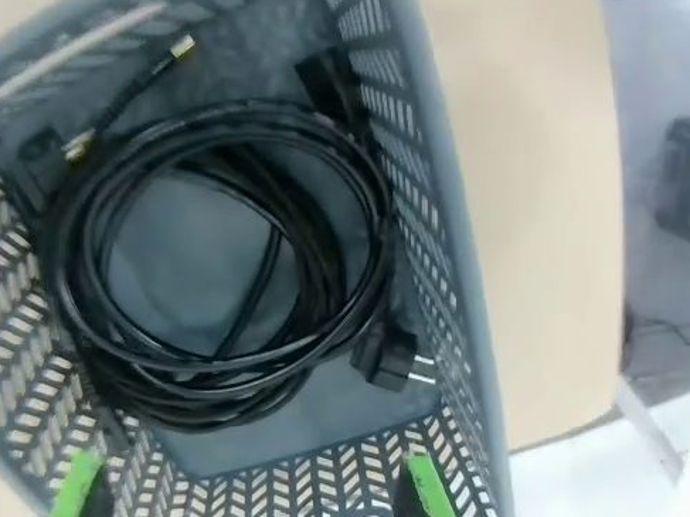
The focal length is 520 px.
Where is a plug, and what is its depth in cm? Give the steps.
Pixel: (386, 354)
Opposite edges: (373, 384), (417, 340)
Apparent size = √((417 - 373)² + (384 - 340)²) = 62 px
Real size ≈ 3.6 cm
Depth = focal length · real size / apparent size = 520 · 3.6 / 62 = 30.2 cm
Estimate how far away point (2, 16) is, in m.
0.196
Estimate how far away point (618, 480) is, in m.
1.341
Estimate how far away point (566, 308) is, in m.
0.326
